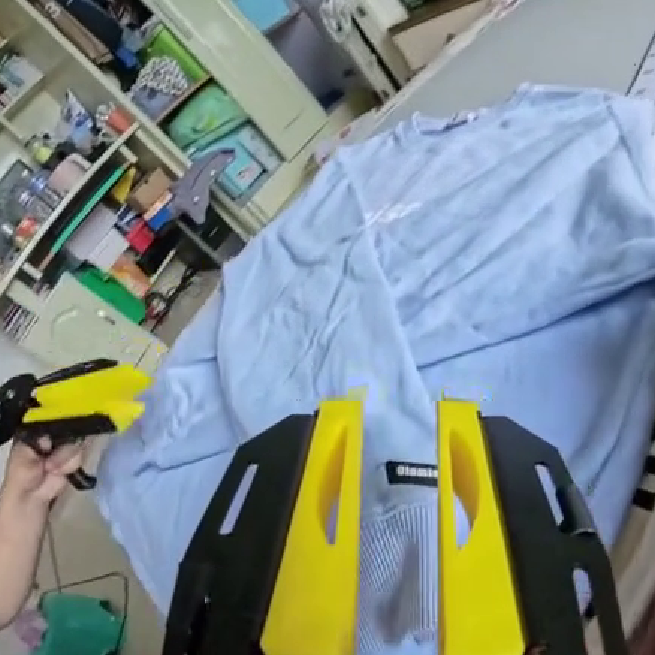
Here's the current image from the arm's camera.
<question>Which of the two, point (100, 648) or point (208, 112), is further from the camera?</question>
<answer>point (208, 112)</answer>
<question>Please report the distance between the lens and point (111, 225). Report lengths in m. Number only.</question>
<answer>3.3</answer>
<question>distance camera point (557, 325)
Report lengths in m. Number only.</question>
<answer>0.3</answer>
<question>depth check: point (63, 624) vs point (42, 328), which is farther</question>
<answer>point (42, 328)</answer>
